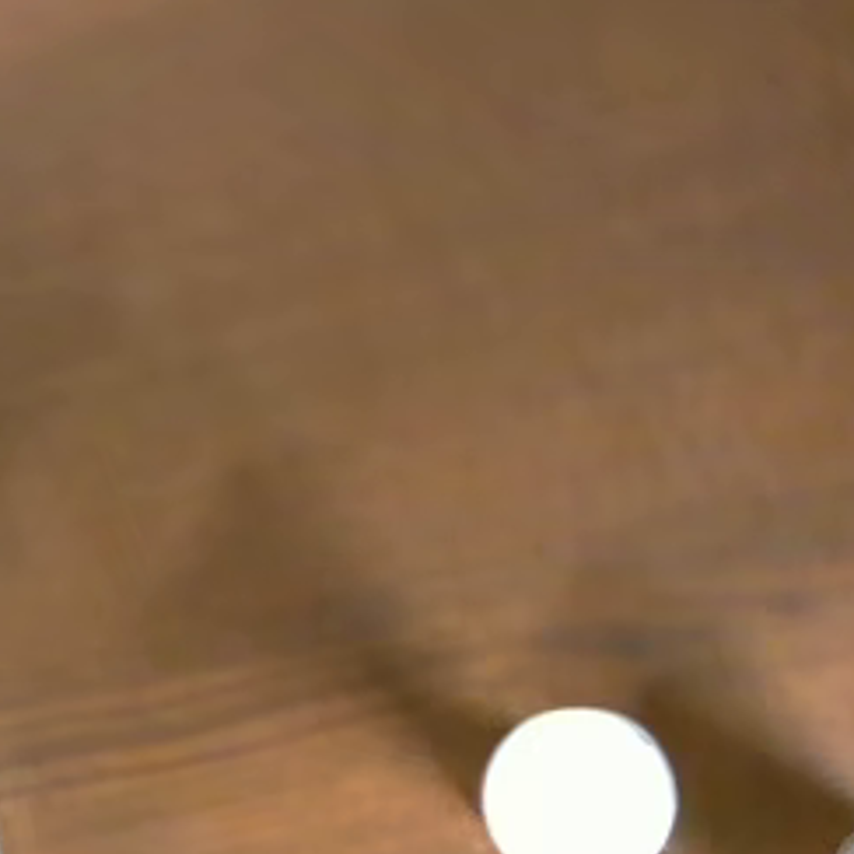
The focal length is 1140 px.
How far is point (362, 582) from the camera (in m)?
0.37
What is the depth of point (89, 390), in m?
0.39
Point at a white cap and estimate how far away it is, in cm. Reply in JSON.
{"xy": [579, 785], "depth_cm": 21.8}
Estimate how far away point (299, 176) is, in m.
0.40
